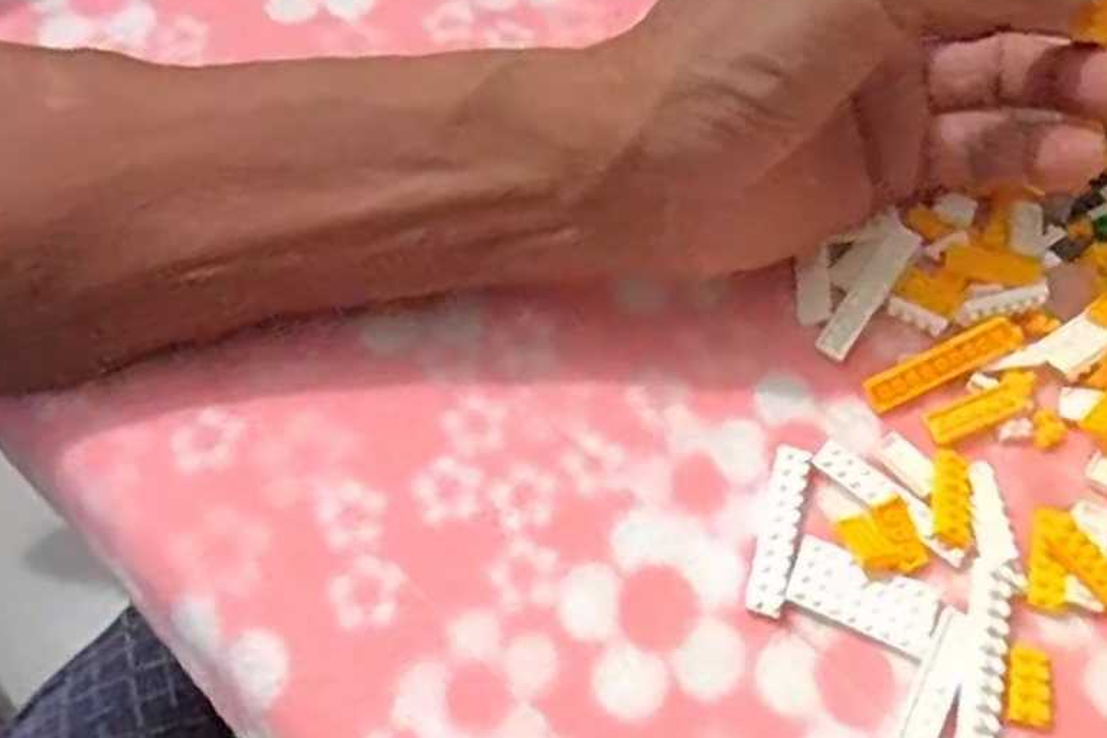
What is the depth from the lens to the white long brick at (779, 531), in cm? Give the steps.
Edges: (793, 446), (761, 617)
Physical size parallel to the image plane: about 4.0 cm
Size in pixels = sqrt((793 - 761)^2 + (617 - 446)^2) = 174 px
Focal length: about 1070 px
Depth = focal length * physical size / size in pixels = 1070 * 4.0 / 174 = 24.6 cm
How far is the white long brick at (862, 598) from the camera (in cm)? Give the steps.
Edges: (793, 568), (934, 630)
Physical size parallel to the image plane: about 3.4 cm
Size in pixels = sqrt((934 - 793)^2 + (630 - 568)^2) = 154 px
Depth = focal length * physical size / size in pixels = 1070 * 3.4 / 154 = 23.6 cm
